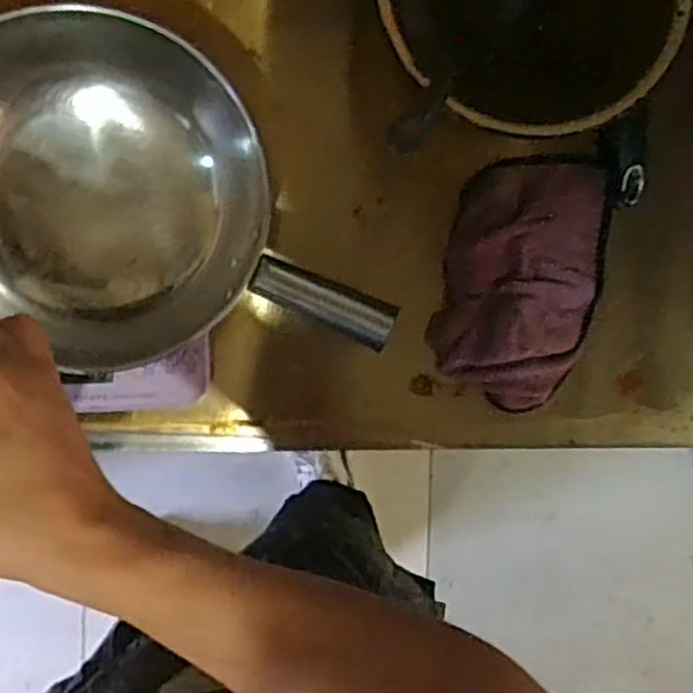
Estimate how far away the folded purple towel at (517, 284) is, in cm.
57.6
